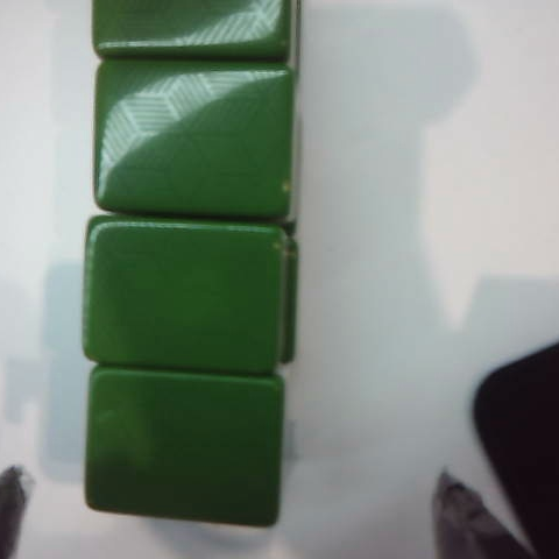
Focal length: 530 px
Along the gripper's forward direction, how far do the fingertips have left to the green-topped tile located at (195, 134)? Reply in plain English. Approximately 4.9 cm.
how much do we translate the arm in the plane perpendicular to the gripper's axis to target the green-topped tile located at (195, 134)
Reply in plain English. Slide 0.9 cm to the left and 5.2 cm up.
